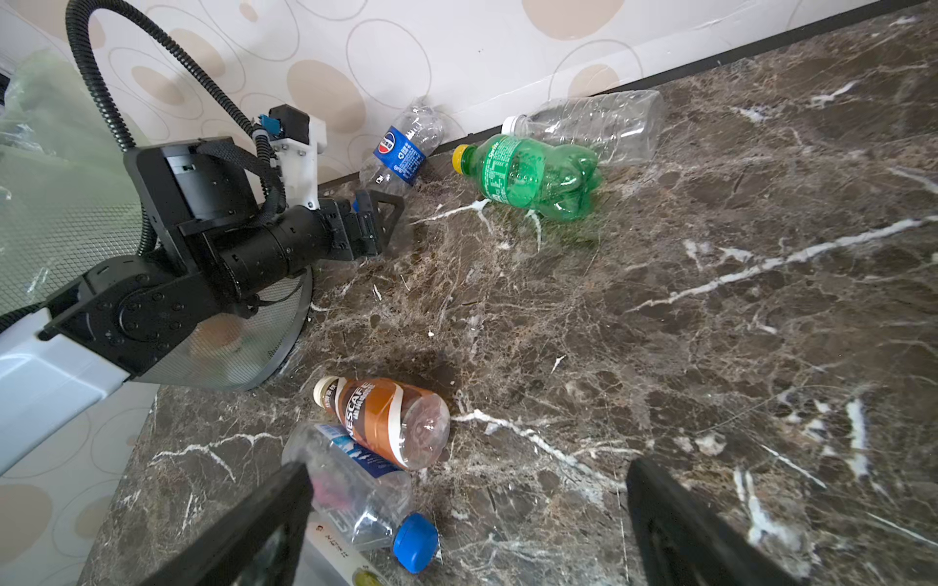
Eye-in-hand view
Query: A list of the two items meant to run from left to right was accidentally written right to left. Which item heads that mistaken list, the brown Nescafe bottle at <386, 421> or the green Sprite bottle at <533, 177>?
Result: the green Sprite bottle
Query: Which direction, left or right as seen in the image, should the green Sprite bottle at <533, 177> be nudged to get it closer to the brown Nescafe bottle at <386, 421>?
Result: left
